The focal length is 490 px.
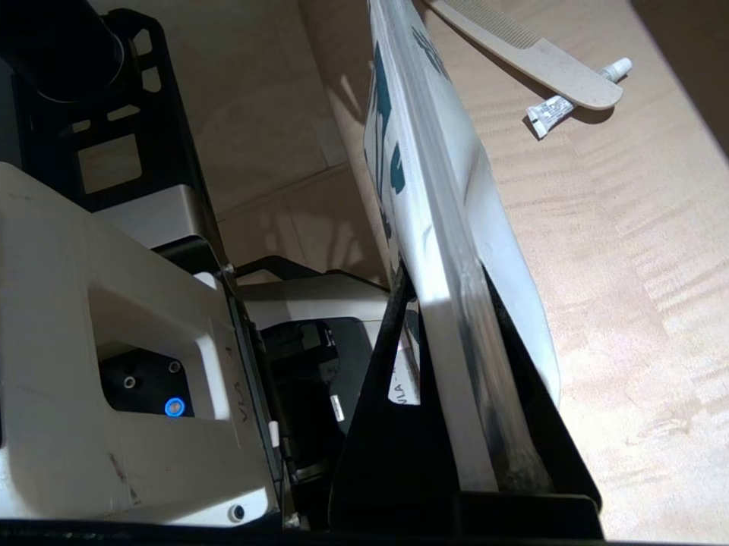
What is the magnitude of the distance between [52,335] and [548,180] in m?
0.26

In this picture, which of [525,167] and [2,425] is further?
[525,167]

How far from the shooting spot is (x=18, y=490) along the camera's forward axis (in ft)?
0.51

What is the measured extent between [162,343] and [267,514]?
145 millimetres

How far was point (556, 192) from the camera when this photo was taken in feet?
0.94

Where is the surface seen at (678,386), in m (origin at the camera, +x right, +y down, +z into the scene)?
(0.162, 0.059, 0.242)

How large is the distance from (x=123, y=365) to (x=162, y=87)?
0.881 ft

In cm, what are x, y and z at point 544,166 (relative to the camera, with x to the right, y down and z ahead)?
(11.0, -6.5, 29.2)

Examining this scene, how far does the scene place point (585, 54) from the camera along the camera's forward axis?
1.015 feet

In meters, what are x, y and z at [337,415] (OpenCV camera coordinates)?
(-0.042, 0.225, 0.780)

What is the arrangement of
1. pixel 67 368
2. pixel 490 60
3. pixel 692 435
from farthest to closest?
pixel 490 60 > pixel 692 435 > pixel 67 368

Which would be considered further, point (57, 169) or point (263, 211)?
point (263, 211)

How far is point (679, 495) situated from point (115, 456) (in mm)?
258

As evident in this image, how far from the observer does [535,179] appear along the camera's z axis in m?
0.29

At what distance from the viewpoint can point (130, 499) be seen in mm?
205

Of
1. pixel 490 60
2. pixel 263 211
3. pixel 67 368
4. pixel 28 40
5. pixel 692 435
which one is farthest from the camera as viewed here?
pixel 263 211

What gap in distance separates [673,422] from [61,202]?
0.31 meters

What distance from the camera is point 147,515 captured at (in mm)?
220

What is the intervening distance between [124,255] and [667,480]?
0.30 m

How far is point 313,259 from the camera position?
1095mm

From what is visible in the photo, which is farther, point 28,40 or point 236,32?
point 236,32

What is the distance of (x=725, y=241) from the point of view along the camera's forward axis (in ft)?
0.85

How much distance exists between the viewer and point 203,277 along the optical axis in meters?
0.41
